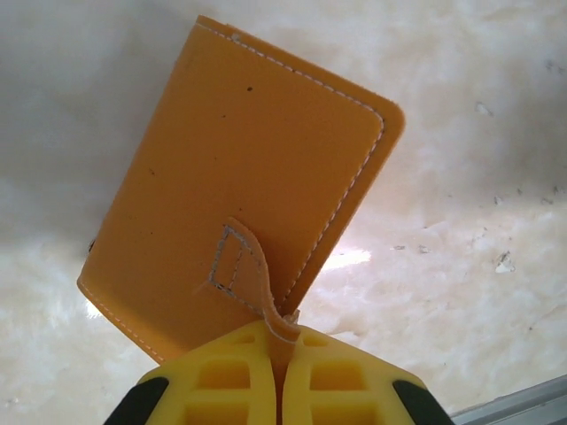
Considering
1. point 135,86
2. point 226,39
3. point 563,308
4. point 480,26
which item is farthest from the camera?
point 563,308

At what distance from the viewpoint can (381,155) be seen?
0.289 ft

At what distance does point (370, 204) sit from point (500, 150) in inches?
3.38

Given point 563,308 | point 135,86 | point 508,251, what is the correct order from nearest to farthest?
point 135,86
point 508,251
point 563,308

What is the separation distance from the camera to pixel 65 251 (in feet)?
0.457

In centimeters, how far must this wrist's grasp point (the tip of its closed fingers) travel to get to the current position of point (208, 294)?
2.7

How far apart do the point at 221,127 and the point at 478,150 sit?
0.503ft

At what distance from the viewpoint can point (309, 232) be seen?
94mm

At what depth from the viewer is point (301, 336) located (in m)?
0.084

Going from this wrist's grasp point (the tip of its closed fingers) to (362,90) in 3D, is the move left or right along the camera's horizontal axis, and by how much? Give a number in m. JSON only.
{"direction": "right", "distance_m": 0.021}

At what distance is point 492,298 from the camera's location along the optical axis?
21.7cm

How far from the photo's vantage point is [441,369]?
217mm

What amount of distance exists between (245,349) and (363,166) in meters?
0.053

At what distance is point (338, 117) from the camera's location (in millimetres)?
91

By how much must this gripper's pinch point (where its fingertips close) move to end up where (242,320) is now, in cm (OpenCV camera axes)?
(-1.1, -0.4, 0.8)

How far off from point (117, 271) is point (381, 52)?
146mm

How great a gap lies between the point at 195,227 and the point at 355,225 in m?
0.095

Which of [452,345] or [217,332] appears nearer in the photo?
[217,332]

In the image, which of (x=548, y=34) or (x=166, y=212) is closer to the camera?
(x=166, y=212)

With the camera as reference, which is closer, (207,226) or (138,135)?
(207,226)

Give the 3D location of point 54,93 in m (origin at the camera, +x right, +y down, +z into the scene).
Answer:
(-0.082, -0.045, 0.127)

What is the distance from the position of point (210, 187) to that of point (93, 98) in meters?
0.067

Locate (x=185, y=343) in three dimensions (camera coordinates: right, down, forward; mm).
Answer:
(-29, 40, 110)

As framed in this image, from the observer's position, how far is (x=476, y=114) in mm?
183

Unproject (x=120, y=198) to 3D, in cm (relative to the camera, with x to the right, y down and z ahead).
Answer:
(-5.3, -0.6, 11.7)

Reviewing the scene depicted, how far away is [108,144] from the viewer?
136mm

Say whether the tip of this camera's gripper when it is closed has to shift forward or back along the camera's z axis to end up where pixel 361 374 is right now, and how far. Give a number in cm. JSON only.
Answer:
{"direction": "back", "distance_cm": 2.6}
